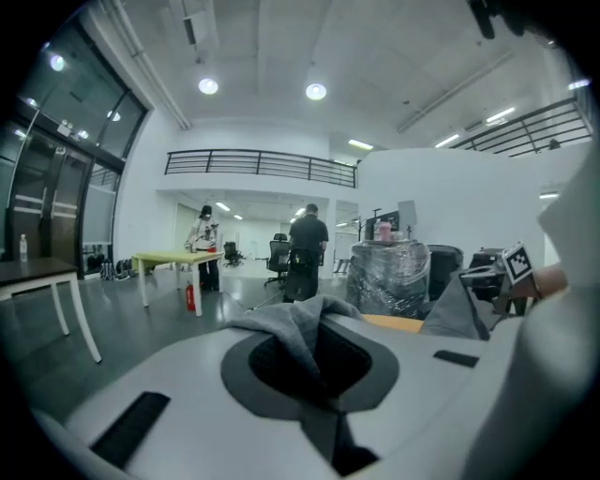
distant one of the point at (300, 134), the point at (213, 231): The point at (300, 134)
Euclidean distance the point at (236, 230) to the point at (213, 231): 4.73 meters
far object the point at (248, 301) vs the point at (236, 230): The point at (236, 230)
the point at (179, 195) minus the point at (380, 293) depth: 2.92 meters
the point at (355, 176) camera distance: 4.16 meters
